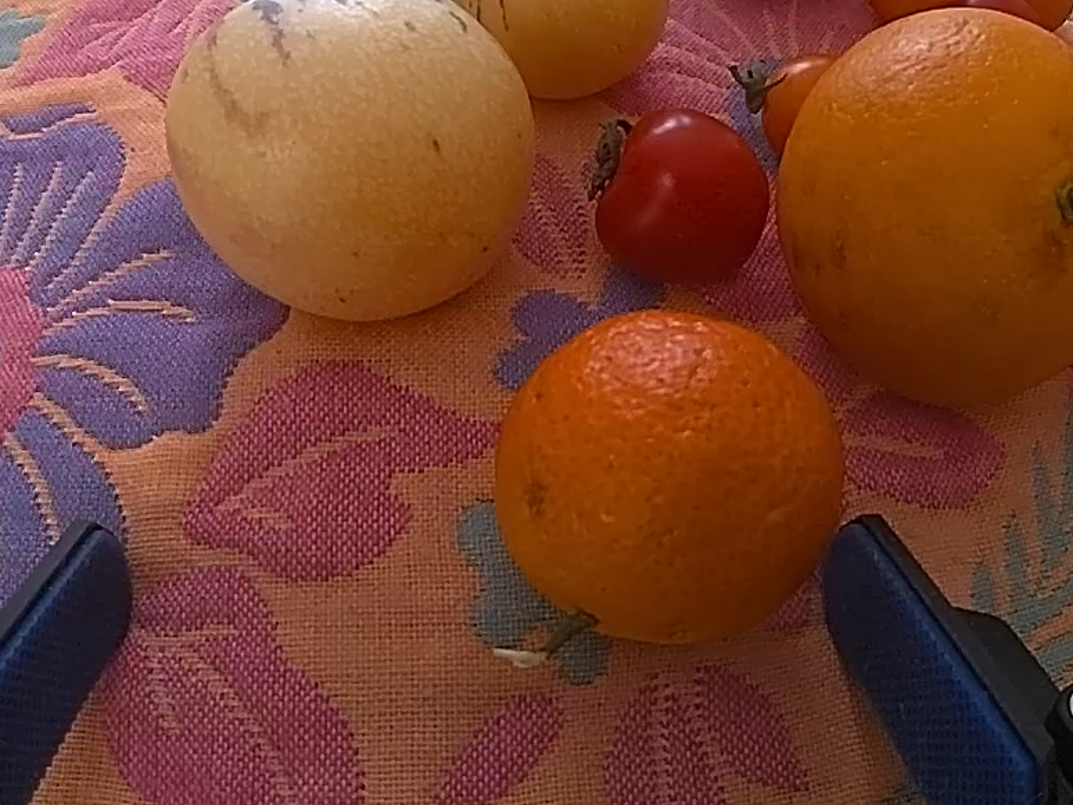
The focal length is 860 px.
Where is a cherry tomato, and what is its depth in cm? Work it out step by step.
Location: (677, 183)
Edge pixels: (679, 283), (684, 111)
Size in the image = sqrt((684 - 679)^2 + (283 - 111)^2) = 172 px
Physical size ≈ 2.7 cm
Distance from the camera = focal length * physical size / size in the image = 860 * 2.7 / 172 = 13.5 cm
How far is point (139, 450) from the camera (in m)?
0.119
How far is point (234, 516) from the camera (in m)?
0.114
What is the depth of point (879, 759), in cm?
9.2
